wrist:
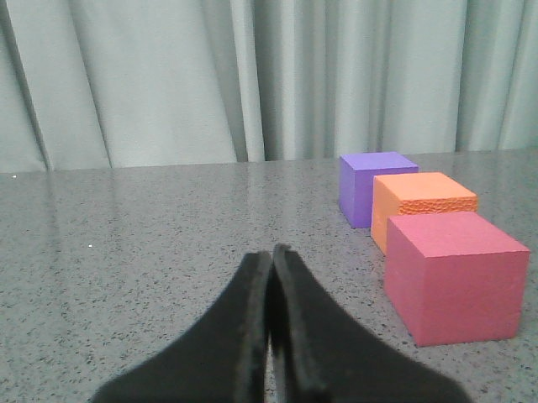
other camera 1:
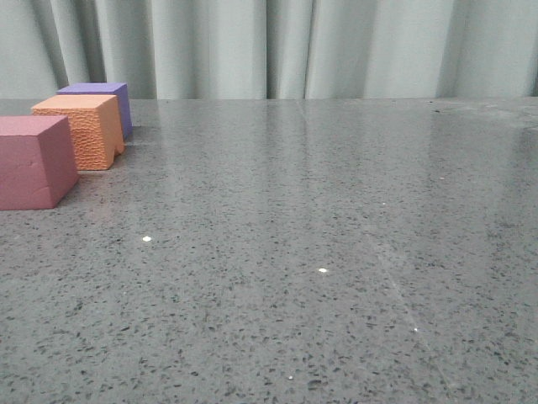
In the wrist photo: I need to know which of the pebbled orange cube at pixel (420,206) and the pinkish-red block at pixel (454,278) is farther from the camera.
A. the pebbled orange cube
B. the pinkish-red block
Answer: A. the pebbled orange cube
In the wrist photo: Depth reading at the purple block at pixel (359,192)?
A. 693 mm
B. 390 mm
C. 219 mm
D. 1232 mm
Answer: B. 390 mm
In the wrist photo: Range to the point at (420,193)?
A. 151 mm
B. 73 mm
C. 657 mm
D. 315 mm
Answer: D. 315 mm
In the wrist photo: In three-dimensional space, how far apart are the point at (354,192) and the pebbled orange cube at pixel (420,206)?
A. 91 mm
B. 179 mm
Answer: A. 91 mm
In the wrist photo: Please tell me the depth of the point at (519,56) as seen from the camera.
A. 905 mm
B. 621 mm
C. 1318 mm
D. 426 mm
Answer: B. 621 mm
